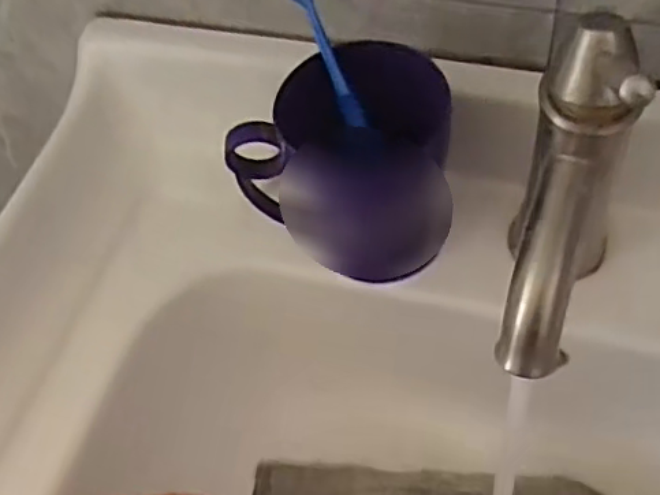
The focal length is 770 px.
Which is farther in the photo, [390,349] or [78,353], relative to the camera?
[390,349]

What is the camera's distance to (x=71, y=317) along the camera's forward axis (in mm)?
490

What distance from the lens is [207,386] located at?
1.670 feet

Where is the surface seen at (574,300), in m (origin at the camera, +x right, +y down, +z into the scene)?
(0.148, 0.032, 0.461)

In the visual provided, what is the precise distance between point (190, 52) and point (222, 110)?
0.045 m

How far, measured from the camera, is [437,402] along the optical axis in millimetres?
555

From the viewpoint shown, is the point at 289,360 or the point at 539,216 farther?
the point at 289,360

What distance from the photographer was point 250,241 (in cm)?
52.8

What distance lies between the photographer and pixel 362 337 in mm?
549

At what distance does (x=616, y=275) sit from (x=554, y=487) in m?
0.147

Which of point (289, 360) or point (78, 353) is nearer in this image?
point (78, 353)

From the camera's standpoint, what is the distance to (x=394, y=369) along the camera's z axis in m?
0.554

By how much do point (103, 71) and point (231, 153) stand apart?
160mm

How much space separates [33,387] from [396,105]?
0.270 metres

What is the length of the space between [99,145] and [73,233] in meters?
0.062

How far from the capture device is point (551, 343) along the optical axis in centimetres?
35.4

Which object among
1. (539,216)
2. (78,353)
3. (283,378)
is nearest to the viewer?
(539,216)

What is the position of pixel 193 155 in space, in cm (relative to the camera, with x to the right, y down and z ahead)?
(-9.2, -6.2, 52.5)

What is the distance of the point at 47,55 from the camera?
598 mm

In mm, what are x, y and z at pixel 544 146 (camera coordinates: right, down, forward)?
(108, -50, 383)

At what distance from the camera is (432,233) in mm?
453

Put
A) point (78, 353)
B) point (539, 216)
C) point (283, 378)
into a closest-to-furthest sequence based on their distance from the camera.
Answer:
point (539, 216), point (78, 353), point (283, 378)

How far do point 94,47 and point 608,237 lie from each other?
35.9 cm
